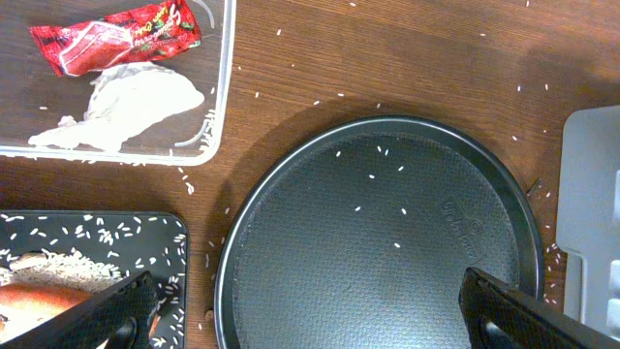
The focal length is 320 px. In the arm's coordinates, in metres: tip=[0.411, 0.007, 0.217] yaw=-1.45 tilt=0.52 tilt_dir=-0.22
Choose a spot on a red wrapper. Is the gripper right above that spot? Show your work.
Red wrapper: pixel (149, 33)
Going straight down, the gripper lands at: (267, 215)
Error right in the picture ≈ -0.110 m
Error up in the picture ≈ 0.166 m
Picture right, in the arm's axes = (cos(yaw), sin(yaw)) = (cos(-1.45), sin(-1.45)) = (0.121, -0.993)
Picture up, in the arm's axes = (-sin(yaw), cos(yaw)) = (0.993, 0.121)
Move = error right × picture right + error up × picture up = -0.110 × (0.121, -0.993) + 0.166 × (0.993, 0.121) = (0.152, 0.129) m
New position = tip + move = (0.411, 0.007) + (0.152, 0.129) = (0.563, 0.136) m
Length of the move = √(0.152² + 0.129²) = 0.199 m
Lined up (within 0.02 m)? 0.199 ≥ 0.02, so no
